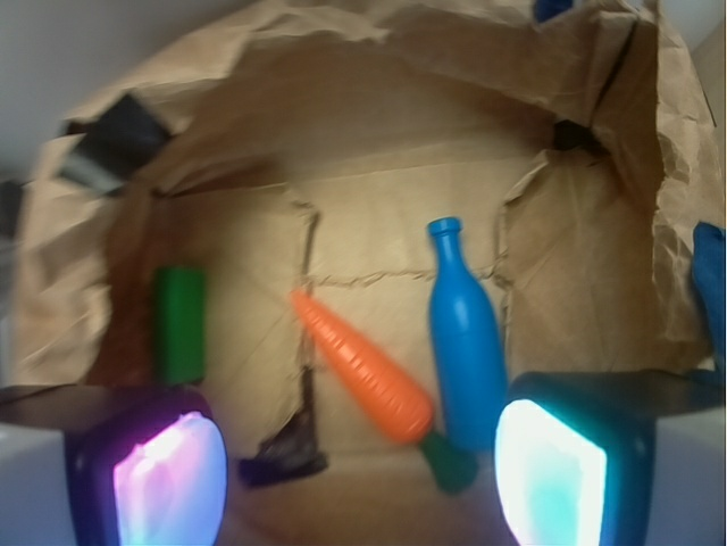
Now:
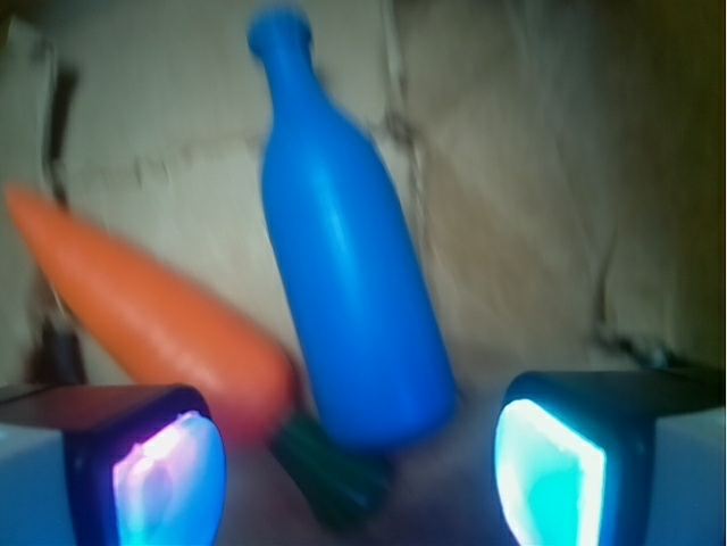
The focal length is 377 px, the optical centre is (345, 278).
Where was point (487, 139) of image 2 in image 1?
[550, 287]
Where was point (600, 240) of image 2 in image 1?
[609, 353]
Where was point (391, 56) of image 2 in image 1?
[499, 236]
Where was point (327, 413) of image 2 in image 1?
[453, 427]
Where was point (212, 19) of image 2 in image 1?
[398, 198]
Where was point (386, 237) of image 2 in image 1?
[491, 349]
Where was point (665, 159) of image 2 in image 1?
[651, 316]
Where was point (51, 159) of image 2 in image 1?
[304, 270]
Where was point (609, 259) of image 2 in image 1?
[613, 365]
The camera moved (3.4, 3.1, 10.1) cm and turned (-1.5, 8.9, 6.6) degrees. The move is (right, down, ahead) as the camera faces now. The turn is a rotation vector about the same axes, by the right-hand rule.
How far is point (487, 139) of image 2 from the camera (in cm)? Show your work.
Same point in image 1: (550, 287)
Lens distortion: small
Corrected for the turn = (550, 287) rotated by (1.5, -8.9, -6.6) degrees = (479, 258)
Parallax in y = 258 − 139 = 119 px
Pixels from centre = 258 − 278 = -20 px
Depth = (focal length × move down − pixels from centre × move ahead) ÷ parallax = (377 × 3.1 − (-20) × 10.1) ÷ 119 = (1168.7 − (-202)) ÷ 119 = 1370.7 ÷ 119 = 11.5 cm
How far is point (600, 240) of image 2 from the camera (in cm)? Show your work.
Same point in image 1: (609, 353)
Lens distortion: too large to triangulate
Depth ≈ 11.0 cm
